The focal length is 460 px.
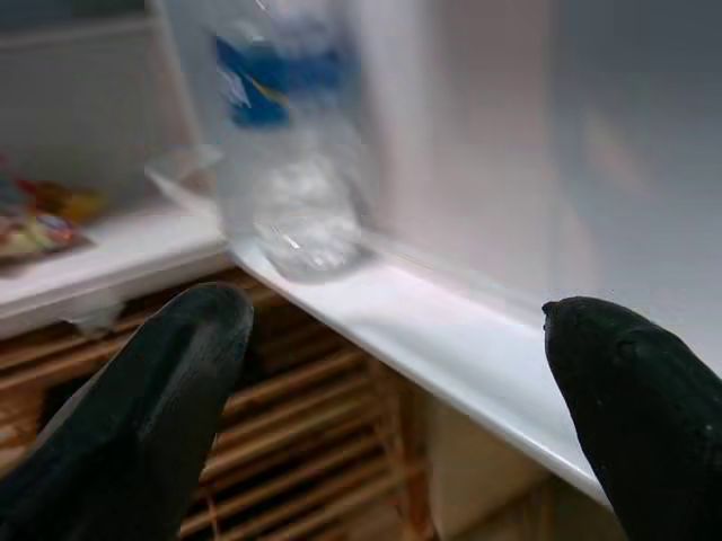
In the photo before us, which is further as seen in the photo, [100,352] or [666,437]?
[100,352]

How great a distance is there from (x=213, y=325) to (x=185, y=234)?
14.69 inches

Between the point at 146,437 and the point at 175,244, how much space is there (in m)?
0.387

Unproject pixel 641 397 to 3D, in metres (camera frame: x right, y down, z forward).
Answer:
(0.041, 0.019, 0.067)

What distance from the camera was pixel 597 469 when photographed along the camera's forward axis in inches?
3.34

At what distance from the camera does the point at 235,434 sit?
0.559m

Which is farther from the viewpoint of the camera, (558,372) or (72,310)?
(72,310)

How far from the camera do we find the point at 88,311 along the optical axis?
1.326 ft

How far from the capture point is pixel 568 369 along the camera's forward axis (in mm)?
89

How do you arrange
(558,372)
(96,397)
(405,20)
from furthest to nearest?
(405,20), (558,372), (96,397)

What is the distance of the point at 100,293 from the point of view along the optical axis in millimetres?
404

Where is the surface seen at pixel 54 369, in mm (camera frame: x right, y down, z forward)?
(-262, 89, 390)

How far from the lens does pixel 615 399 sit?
7.4cm

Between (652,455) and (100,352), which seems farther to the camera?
(100,352)

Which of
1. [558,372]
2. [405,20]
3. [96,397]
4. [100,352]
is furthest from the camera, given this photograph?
[100,352]

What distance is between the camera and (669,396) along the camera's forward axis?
0.208 ft

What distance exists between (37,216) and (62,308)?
0.103 m

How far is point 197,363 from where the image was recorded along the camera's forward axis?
7.2 cm

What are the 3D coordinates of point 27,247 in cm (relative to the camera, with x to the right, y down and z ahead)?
(-31.0, -1.7, 42.4)

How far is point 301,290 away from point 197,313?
0.197 m

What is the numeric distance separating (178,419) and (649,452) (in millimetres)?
72

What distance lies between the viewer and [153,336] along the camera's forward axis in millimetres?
71
